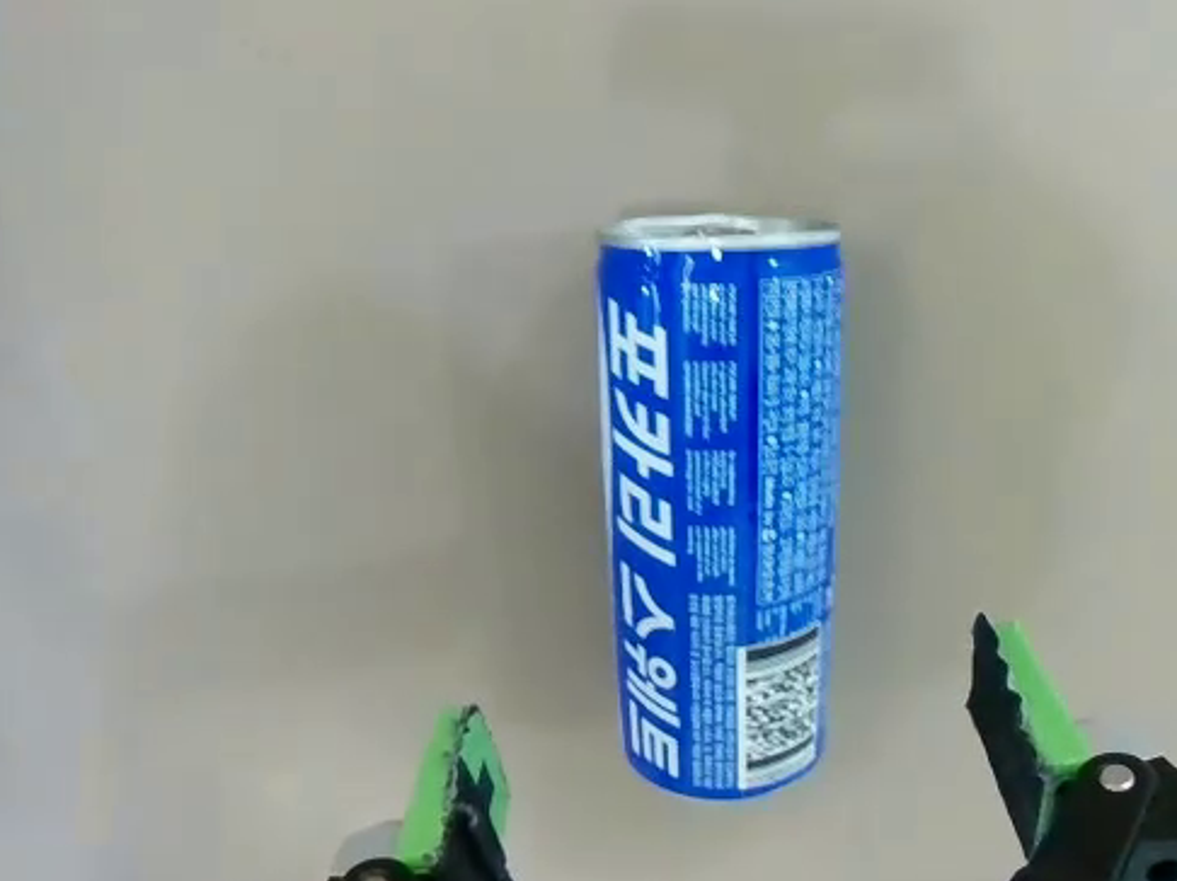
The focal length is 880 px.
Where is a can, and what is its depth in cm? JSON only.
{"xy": [720, 308], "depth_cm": 15.6}
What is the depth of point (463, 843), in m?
0.11
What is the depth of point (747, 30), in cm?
18.7
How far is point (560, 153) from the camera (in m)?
0.20
